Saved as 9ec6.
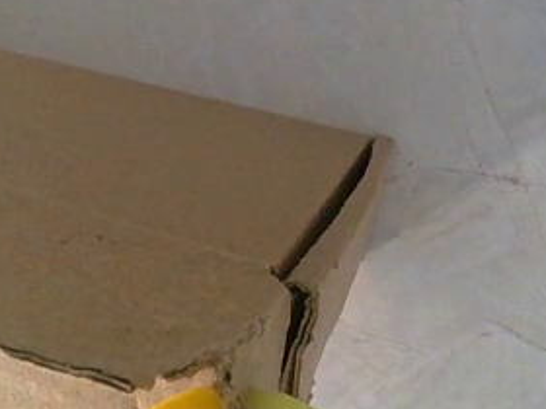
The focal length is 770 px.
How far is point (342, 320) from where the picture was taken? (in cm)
Maybe 25.6 cm.
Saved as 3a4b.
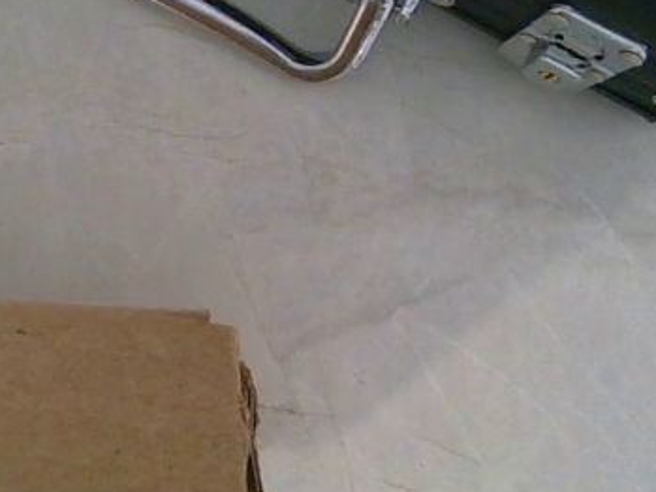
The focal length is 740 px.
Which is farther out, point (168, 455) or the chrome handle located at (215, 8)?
The chrome handle located at (215, 8) sits farther back.
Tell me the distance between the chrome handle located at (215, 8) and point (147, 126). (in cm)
4.1 cm or so.
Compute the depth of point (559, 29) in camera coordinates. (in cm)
Looks like 19.7 cm.
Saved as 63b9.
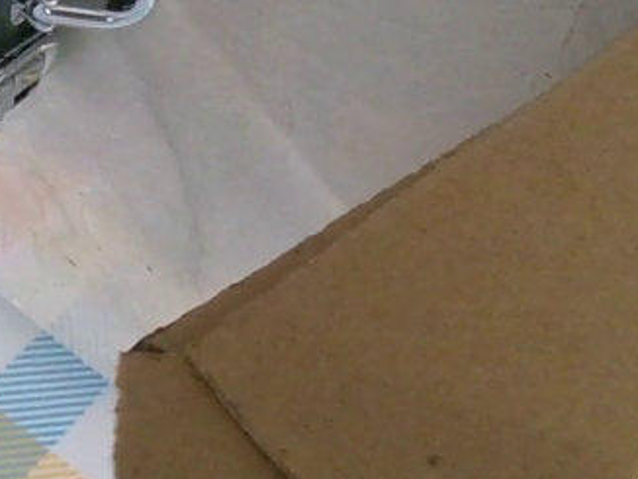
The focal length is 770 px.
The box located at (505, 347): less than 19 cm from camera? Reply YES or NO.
YES
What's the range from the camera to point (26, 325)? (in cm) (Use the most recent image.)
It's 78.0 cm away.
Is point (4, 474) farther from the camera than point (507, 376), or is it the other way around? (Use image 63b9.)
Point (4, 474) is deeper.
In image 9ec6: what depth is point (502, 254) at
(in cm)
About 24.3 cm.
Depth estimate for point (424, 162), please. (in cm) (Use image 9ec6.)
Roughly 24.3 cm from the viewpoint.
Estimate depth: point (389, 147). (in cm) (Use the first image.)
Maybe 23.8 cm.
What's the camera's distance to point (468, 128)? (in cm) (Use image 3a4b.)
23.8 cm.
